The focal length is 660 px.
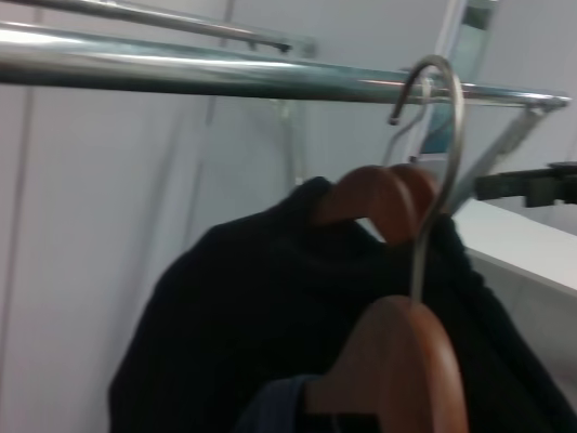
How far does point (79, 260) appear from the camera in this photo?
3.786 feet

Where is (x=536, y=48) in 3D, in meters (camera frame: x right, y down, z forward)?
(0.817, -0.556, 2.242)

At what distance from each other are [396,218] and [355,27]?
2.083 ft

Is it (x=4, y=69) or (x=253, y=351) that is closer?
(x=4, y=69)

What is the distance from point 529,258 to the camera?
1884 millimetres

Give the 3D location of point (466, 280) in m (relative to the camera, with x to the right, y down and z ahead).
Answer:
(0.140, 0.051, 0.530)

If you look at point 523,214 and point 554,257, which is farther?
point 523,214

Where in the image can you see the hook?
(457,119)

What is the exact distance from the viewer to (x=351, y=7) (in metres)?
1.107

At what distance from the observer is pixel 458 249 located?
55.0 centimetres

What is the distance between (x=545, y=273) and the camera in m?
1.805

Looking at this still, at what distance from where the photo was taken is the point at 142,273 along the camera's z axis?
1.311m

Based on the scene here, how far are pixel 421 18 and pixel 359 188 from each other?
550 mm

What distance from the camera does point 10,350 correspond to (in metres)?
1.098

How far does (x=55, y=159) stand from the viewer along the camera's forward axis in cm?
103.5

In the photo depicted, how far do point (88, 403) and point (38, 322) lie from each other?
0.275 meters

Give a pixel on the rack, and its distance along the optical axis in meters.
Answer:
[195, 66], 0.345 meters

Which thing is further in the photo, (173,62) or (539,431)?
(539,431)

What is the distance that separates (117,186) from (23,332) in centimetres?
29.3
